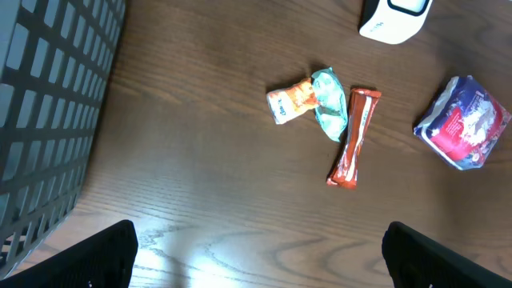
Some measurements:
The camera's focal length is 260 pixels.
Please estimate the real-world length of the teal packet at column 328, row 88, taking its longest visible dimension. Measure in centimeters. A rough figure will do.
The true length of the teal packet at column 328, row 88, not its pixel size, is 11 centimeters.

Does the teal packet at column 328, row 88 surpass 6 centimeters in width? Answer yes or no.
no

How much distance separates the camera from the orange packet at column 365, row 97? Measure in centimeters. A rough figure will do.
Along the camera's viewing axis, the orange packet at column 365, row 97 is 45 centimeters out.

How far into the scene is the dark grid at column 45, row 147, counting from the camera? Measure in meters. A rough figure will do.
The dark grid at column 45, row 147 has a depth from the camera of 0.21 meters.

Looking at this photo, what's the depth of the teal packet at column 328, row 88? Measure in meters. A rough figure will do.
The distance from the camera to the teal packet at column 328, row 88 is 0.40 meters.

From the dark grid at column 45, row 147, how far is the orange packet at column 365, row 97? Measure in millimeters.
The dark grid at column 45, row 147 and the orange packet at column 365, row 97 sit about 438 millimeters from each other.

